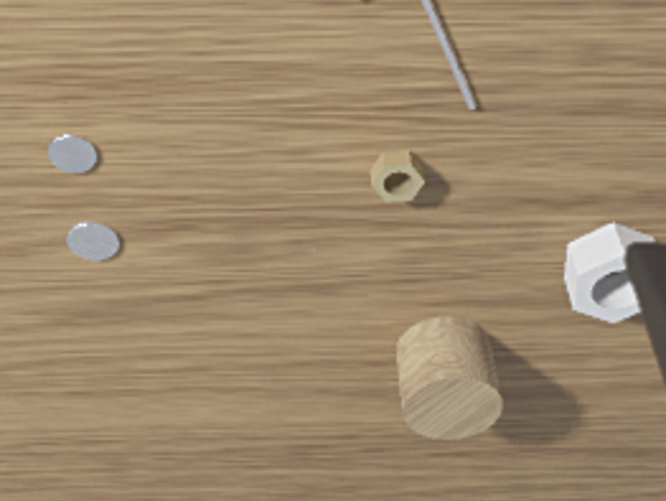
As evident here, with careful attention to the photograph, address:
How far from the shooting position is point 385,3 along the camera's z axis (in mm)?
375

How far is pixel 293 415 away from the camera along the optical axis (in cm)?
54.7

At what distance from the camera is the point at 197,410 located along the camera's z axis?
541mm

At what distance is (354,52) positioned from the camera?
15.33 inches

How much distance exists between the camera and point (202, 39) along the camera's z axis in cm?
38.3

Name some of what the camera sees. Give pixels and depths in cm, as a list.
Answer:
- coin [72, 153]: 41.6 cm
- hex key [433, 19]: 37.7 cm
- nut [400, 186]: 43.2 cm
- cylinder [448, 380]: 47.2 cm
